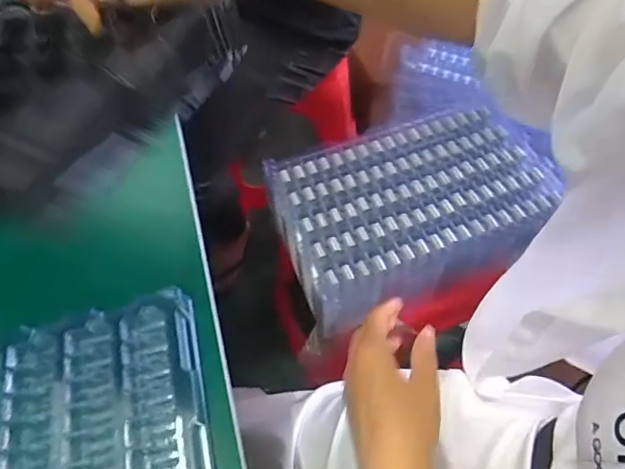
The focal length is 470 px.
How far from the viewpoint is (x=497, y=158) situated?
65.4 cm

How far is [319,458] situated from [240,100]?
1.919 feet

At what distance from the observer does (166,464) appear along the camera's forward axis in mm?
328

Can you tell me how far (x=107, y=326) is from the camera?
0.379m

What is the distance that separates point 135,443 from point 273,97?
2.108ft

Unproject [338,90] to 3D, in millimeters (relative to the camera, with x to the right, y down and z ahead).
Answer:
(55, -307, 990)

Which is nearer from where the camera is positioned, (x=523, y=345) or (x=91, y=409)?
(x=91, y=409)

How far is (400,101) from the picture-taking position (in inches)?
36.33

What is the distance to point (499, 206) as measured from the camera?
24.21 inches

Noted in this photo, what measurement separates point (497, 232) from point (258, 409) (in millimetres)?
376

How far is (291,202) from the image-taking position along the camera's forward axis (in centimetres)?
62.4

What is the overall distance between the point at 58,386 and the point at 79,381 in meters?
0.014

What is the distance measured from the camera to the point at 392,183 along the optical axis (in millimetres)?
643

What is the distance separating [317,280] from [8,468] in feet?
1.114

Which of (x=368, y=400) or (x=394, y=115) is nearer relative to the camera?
(x=368, y=400)

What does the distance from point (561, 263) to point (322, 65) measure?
64.5 cm

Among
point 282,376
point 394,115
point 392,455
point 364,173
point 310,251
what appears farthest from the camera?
point 282,376

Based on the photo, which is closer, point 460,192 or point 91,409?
point 91,409

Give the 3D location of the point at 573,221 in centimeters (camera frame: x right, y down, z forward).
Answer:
(17.0, -0.9, 30.3)

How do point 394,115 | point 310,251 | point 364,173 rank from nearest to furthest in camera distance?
point 310,251, point 364,173, point 394,115

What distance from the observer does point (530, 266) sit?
1.148 ft

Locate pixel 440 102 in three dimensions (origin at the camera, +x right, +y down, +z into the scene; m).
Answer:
(0.232, -0.240, 0.847)

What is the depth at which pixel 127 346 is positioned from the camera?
369mm
